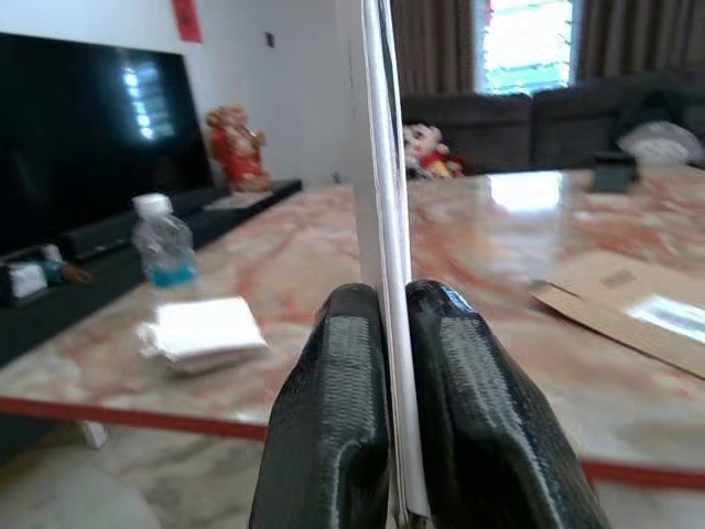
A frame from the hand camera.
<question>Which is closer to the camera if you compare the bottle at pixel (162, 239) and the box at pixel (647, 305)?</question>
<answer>box</answer>
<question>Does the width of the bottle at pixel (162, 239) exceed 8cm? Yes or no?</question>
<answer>no</answer>
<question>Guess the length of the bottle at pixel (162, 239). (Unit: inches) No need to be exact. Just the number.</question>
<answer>4</answer>
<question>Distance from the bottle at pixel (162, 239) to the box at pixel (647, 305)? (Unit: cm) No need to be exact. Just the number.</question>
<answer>45</answer>
